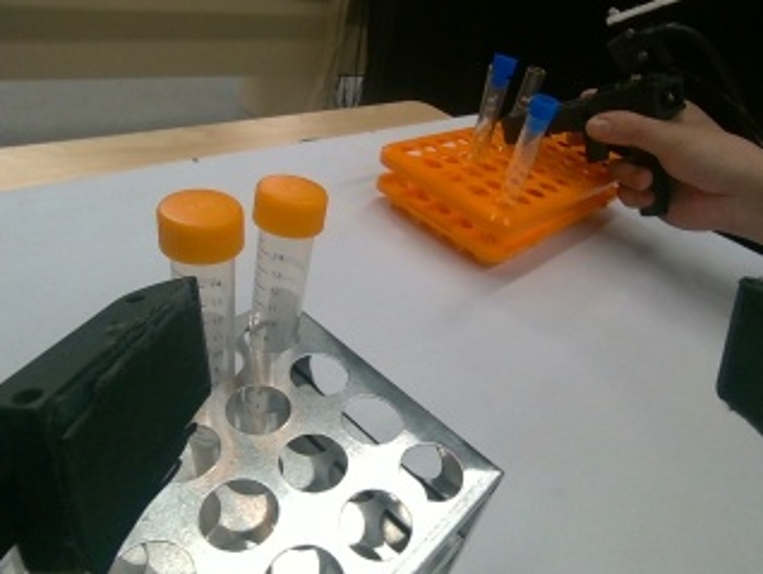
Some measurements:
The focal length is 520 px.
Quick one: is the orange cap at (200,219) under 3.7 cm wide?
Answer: yes
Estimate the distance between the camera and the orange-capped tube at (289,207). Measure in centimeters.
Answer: 14.5 cm
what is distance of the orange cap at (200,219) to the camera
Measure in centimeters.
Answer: 12.8 cm
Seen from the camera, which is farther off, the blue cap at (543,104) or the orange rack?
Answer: the orange rack
